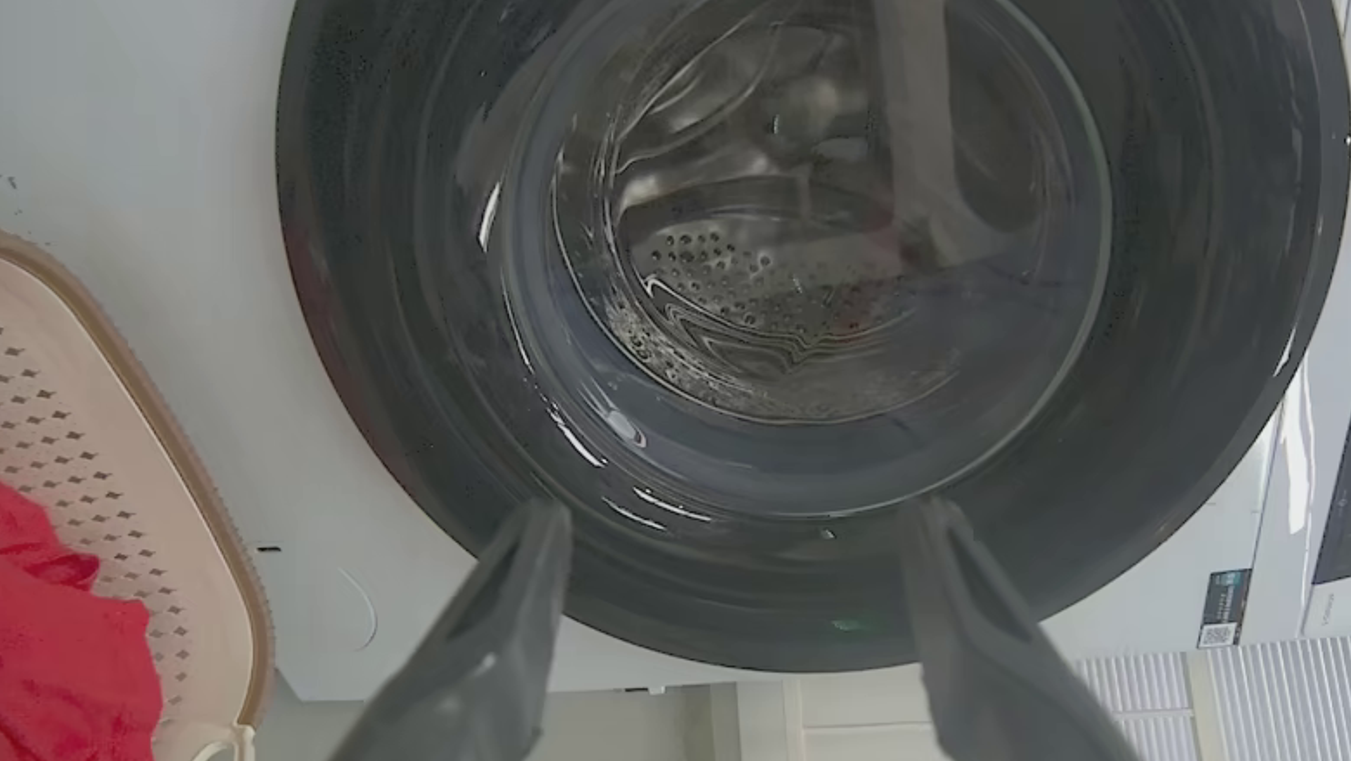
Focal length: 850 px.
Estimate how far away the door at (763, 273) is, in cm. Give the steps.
True span ≈ 50.4 cm
Edges: (293, 273), (1329, 273)
Span in the image = 1329 − 293 = 1036 px
Distance = focal length × true span / span in the image = 850 × 50.4 / 1036 = 41.4 cm
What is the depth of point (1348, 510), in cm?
51.3
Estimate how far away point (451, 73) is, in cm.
38.5
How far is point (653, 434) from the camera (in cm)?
53.3
